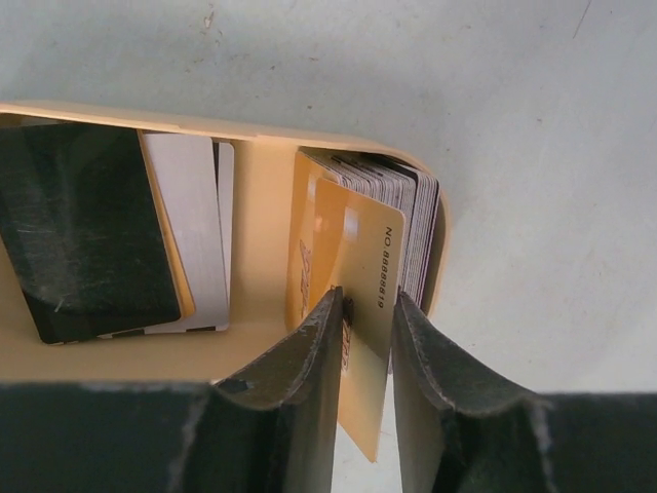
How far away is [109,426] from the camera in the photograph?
33 mm

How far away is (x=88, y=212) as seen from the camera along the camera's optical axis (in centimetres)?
17.3

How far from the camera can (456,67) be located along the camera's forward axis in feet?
0.654

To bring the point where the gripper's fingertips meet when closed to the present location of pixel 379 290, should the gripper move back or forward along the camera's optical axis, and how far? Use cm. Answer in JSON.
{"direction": "back", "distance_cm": 2.3}

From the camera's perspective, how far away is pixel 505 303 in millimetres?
255

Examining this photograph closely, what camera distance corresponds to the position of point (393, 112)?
7.91 inches

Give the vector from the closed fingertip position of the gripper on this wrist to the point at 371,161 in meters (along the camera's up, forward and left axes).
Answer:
(0.050, 0.022, -0.004)

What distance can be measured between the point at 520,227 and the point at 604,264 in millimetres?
73

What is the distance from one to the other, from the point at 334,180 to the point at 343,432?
0.584 feet

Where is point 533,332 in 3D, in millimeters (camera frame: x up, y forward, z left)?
(-54, 269, -130)

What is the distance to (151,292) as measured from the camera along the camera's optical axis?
0.191m

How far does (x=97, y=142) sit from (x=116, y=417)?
15.6 cm

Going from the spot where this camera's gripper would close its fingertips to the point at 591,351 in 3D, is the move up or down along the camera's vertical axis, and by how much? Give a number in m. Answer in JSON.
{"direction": "down", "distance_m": 0.056}

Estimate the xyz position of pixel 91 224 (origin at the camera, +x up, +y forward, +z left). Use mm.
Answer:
(8, 175, 89)

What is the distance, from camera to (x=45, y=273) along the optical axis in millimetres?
178

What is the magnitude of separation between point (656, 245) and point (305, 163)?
242 millimetres

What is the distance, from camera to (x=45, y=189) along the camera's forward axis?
0.547ft

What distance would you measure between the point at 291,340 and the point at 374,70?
138 millimetres

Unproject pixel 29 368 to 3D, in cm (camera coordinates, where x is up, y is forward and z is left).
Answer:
(-4.5, 17.5, 11.1)

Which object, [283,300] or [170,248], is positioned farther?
[283,300]

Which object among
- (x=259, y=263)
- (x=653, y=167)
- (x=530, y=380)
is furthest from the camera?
(x=530, y=380)

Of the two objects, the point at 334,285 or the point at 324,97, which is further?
the point at 324,97

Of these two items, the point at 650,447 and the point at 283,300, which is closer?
the point at 650,447

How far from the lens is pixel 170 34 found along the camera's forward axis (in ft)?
0.567

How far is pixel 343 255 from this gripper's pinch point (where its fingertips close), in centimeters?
1.7

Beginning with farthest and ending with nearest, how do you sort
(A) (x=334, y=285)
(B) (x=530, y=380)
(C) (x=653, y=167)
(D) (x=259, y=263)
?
(B) (x=530, y=380) → (C) (x=653, y=167) → (D) (x=259, y=263) → (A) (x=334, y=285)
